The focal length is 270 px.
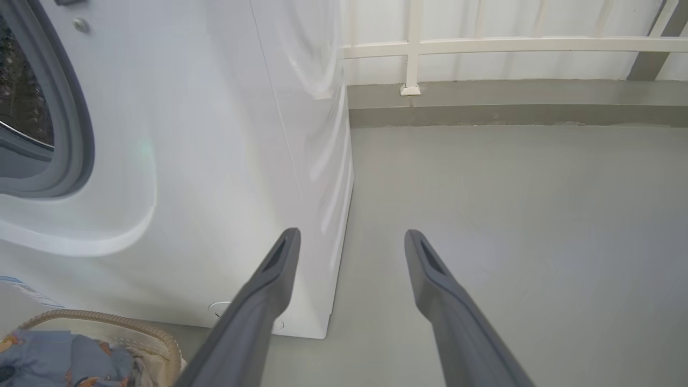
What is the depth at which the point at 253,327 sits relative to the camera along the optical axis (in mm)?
62

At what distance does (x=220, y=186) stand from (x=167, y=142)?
0.148 ft

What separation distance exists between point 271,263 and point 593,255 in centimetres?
62.0

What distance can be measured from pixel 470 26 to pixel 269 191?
0.96 meters

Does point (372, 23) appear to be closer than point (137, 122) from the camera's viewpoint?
No

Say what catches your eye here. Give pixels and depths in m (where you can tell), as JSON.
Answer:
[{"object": "grey gasket", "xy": [80, 107], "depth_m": 0.187}, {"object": "white railing", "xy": [483, 45], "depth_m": 0.808}, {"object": "dark drum", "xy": [21, 80]}]

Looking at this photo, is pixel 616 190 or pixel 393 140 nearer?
pixel 616 190

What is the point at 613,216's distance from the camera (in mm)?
526

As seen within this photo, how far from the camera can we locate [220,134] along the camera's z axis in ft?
0.54

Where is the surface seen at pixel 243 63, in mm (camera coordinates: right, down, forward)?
(-57, -74, 149)

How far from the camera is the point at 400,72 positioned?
3.107 ft

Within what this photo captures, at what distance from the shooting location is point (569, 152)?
0.71 meters

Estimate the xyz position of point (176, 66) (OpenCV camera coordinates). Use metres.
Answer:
(-0.091, -0.068, 0.140)

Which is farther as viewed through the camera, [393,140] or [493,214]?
[393,140]

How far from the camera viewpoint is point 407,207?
1.998ft

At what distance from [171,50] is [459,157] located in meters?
0.74

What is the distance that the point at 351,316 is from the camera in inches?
16.81

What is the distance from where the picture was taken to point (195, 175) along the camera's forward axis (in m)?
0.19
